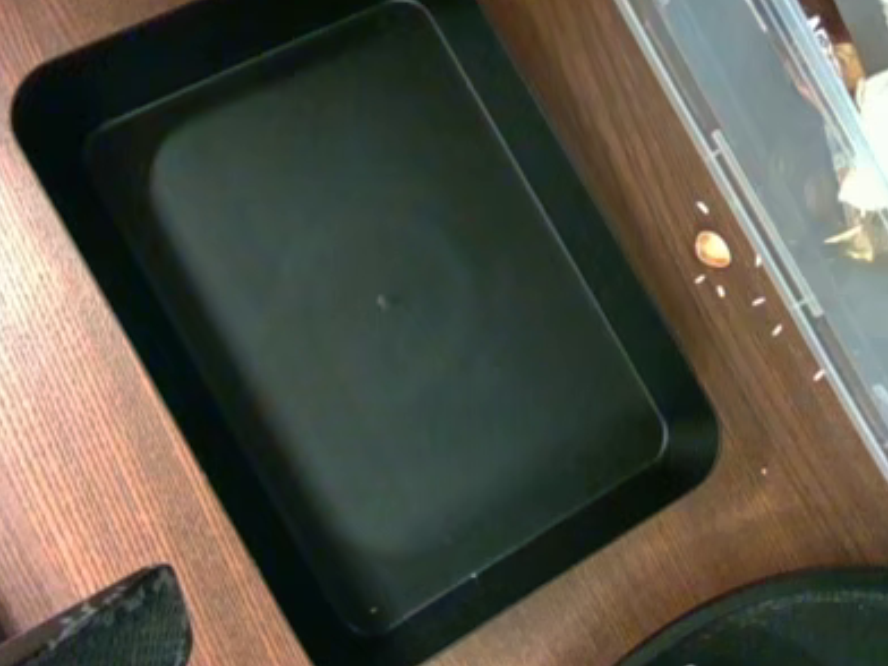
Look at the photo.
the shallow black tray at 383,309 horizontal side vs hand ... left
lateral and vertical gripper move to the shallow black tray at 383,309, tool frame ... 0.074 metres to the left / 0.060 metres down
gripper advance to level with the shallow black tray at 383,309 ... 0.232 metres
